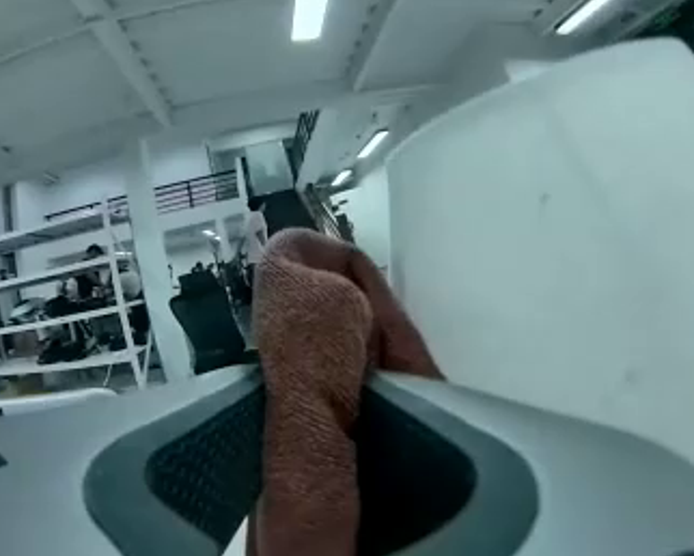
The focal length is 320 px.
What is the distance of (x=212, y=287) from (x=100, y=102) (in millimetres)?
2084

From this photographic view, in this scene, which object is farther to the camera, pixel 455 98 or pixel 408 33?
pixel 455 98

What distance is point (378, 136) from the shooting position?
14.402ft

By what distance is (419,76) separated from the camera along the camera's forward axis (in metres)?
3.348

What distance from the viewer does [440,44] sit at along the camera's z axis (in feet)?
8.999

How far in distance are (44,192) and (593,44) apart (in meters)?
9.273

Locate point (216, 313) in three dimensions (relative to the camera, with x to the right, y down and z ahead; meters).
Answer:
(-0.951, 0.285, 2.310)

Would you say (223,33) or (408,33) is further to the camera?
(408,33)

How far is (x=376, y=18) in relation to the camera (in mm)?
2102

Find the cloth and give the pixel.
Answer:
(315, 421)

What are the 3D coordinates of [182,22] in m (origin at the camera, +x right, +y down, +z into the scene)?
(-1.149, -1.757, 1.648)

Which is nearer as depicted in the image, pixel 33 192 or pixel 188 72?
pixel 188 72

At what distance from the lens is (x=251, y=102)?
2909 millimetres

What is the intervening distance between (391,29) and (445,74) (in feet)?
4.622

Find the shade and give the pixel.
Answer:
[613, 225]

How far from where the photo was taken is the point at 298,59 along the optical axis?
8.340 ft

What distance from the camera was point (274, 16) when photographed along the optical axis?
6.169 ft

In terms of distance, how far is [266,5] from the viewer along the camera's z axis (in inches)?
68.71

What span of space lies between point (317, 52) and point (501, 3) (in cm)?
181.8
